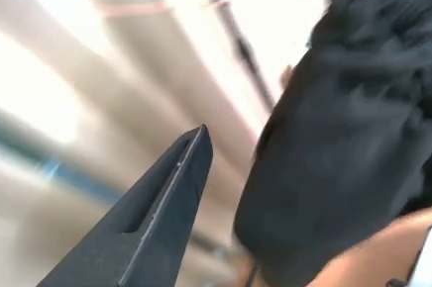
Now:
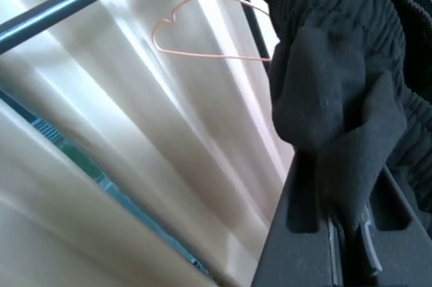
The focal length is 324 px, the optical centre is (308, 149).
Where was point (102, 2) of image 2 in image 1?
out of view
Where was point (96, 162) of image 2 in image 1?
[39, 146]
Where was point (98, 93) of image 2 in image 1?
[19, 64]
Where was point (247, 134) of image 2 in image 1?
[211, 91]
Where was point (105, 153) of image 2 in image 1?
[47, 135]
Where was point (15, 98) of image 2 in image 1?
out of view
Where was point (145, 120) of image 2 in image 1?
[88, 89]
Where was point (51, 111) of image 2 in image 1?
out of view
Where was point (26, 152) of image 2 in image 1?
out of view
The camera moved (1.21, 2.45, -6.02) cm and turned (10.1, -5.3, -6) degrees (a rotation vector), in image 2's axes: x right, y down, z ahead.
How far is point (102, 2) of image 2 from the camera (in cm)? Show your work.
Match in image 1: out of view, so can't triangulate
Estimated depth ≈ 58.0 cm
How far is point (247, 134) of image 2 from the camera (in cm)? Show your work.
Match in image 1: (211, 91)
Lens distortion: small
Corrected for the turn = (211, 91) rotated by (-10.1, 5.3, 6) degrees = (248, 141)
Shift in y = 141 − 134 = 7 px, too small to triangulate
Estimated depth ≈ 104.2 cm
